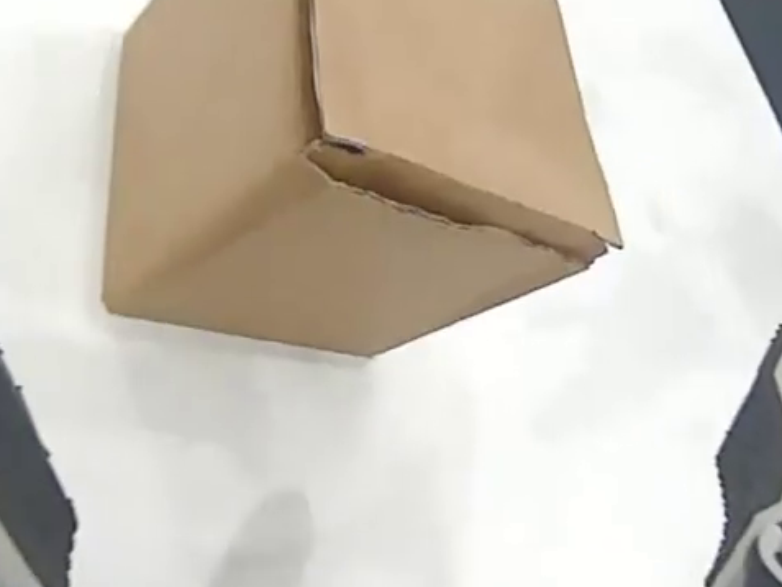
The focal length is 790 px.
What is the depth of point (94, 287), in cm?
18.8
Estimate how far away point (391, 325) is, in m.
0.207
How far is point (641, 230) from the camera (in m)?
0.372
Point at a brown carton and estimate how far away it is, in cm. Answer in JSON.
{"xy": [354, 140], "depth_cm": 13.1}
